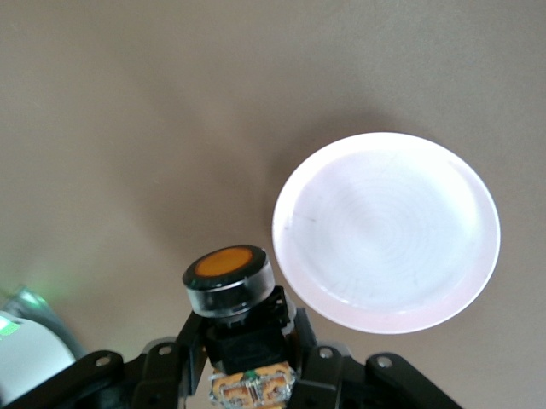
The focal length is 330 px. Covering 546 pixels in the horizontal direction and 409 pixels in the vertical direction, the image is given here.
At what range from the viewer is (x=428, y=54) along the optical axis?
9.70 inches

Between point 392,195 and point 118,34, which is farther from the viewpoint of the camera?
point 118,34

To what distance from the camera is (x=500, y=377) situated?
30.7 centimetres

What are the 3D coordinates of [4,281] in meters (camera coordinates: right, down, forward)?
(-0.399, 0.112, 0.482)

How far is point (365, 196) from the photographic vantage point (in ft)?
0.95

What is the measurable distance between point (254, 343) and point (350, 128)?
0.674ft

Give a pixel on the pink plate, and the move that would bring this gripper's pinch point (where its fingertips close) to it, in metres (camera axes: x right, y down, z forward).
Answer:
(387, 230), offset (0.111, -0.038, 0.129)

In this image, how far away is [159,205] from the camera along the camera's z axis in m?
0.36

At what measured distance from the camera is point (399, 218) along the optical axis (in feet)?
0.94

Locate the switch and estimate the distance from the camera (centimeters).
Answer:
[230,278], 12.2 centimeters

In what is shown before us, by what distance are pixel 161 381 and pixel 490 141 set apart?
0.892ft

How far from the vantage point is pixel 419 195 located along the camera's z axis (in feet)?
0.90

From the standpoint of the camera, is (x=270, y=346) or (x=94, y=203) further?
(x=94, y=203)

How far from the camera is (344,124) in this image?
27.9cm

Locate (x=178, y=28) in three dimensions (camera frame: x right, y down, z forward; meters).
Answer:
(-0.087, -0.160, 0.295)

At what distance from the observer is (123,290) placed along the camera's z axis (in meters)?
0.42

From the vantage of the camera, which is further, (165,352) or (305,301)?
(305,301)

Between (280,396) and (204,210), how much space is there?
9.35 inches

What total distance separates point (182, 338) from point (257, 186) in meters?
0.21
